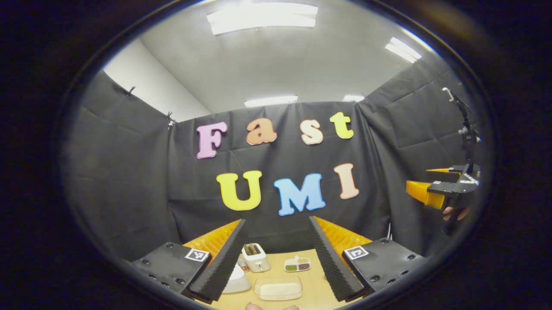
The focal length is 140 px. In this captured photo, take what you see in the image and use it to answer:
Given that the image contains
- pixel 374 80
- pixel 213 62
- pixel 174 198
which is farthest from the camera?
pixel 374 80

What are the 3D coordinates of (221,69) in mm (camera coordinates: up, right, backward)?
(1841, -1004, -1889)

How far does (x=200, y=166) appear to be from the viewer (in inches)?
40.98

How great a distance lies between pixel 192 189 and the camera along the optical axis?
96.8 centimetres

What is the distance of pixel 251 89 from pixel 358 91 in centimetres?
253.3

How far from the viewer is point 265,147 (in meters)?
1.074

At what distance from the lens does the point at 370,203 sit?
0.818 meters

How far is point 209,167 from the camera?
3.416ft

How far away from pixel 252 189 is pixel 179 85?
274.3 centimetres

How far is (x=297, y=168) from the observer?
1.015m

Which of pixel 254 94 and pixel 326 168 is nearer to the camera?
pixel 326 168

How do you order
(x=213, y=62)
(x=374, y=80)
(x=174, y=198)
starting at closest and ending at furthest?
(x=174, y=198) → (x=213, y=62) → (x=374, y=80)

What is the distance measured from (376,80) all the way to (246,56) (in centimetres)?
272.9

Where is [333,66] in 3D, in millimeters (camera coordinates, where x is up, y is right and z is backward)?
(1934, 1064, -1866)

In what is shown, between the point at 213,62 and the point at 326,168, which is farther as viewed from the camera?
the point at 213,62

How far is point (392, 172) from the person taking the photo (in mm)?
761

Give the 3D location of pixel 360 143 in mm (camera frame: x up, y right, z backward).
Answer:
(135, 705, -1002)

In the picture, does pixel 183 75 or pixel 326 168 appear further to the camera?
pixel 183 75

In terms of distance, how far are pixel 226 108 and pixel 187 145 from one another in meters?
2.537

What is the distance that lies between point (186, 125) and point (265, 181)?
3.362 feet

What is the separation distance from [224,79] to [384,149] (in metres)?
2.862

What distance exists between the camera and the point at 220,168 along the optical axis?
1.040 m

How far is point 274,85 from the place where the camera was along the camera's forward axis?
100.86 inches
